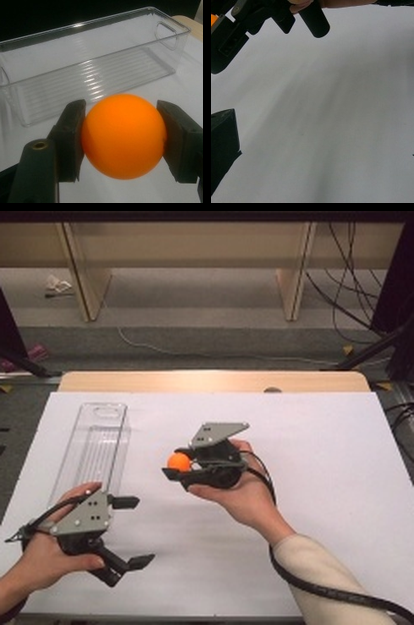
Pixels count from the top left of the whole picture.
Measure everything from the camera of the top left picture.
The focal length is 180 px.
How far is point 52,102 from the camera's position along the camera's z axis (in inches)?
9.41

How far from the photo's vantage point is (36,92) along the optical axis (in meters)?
0.21

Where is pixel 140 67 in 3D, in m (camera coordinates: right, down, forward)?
(0.054, -0.047, 0.257)

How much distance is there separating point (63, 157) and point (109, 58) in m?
0.17

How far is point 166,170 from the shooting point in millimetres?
197

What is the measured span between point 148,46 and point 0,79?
18.3 centimetres

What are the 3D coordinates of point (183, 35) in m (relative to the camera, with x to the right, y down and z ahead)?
(0.112, -0.089, 0.247)

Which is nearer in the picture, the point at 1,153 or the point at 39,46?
the point at 1,153

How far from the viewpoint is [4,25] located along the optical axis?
98.2cm

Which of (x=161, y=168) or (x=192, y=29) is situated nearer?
(x=161, y=168)

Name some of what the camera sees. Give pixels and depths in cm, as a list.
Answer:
- bin (90, 63): 21.5 cm
- orange ball (122, 135): 6.4 cm

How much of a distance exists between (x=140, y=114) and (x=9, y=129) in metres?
0.22

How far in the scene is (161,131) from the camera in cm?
7.4

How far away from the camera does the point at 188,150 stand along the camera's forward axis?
0.07 metres

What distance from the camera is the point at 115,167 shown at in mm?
69

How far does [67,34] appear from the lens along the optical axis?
27.7 cm

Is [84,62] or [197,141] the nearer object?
[197,141]

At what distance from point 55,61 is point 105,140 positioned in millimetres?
258
